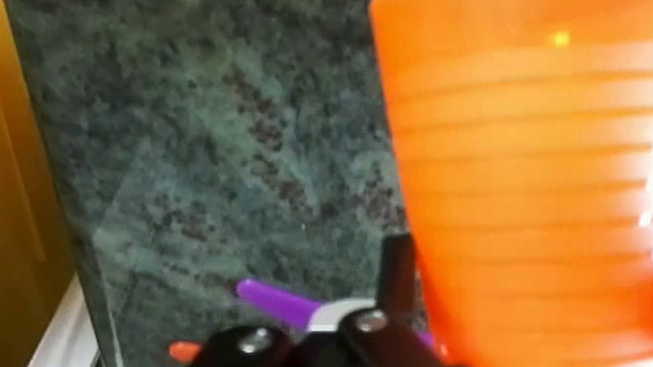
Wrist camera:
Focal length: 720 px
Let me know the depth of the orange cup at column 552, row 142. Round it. 13 centimetres
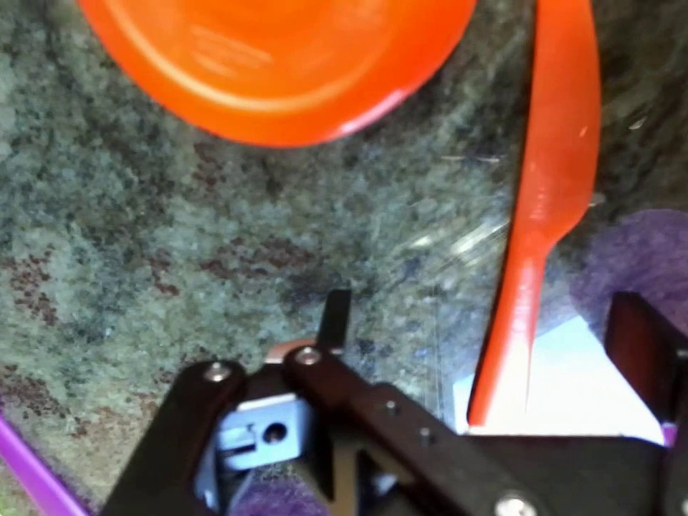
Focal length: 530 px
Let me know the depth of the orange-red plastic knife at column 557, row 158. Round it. 16 centimetres
